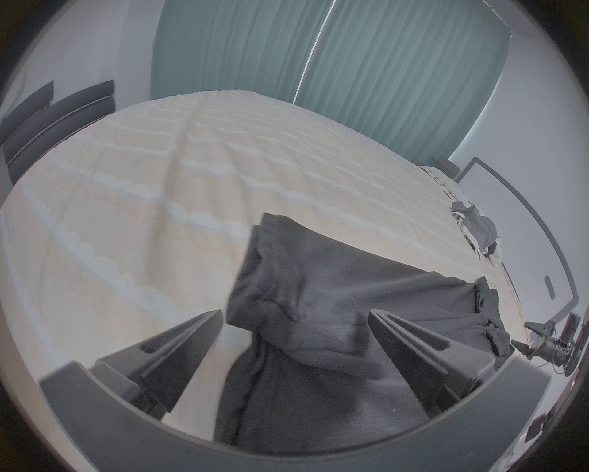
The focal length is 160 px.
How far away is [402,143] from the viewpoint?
48.60 inches

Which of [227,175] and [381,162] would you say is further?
[381,162]

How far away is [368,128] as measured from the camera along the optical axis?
1.21m

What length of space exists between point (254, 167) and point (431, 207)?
0.54 metres

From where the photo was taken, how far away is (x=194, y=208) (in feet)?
0.42

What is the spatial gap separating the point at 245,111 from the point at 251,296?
524mm

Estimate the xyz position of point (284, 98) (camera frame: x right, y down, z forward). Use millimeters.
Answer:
(-74, -1194, 1118)

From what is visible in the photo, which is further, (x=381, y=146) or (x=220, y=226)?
(x=381, y=146)

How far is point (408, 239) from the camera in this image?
0.22m

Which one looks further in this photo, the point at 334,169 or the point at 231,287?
the point at 334,169

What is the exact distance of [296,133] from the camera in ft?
1.20

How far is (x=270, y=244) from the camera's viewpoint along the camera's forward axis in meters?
0.13

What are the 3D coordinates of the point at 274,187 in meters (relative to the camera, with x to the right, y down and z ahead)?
(-0.022, -0.056, 0.182)

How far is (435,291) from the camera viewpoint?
15.1 centimetres

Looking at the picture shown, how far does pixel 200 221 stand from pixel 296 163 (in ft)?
0.59

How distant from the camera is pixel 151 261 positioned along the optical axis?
0.279 feet

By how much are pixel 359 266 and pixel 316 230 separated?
0.183ft

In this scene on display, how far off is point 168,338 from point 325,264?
11.6 centimetres

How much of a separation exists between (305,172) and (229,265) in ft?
0.59

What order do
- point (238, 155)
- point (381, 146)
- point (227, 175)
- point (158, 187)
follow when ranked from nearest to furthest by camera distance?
point (158, 187)
point (227, 175)
point (238, 155)
point (381, 146)

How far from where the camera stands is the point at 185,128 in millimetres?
213

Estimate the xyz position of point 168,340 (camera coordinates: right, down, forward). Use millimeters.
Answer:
(-54, 45, 50)

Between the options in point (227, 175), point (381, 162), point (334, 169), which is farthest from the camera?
point (381, 162)
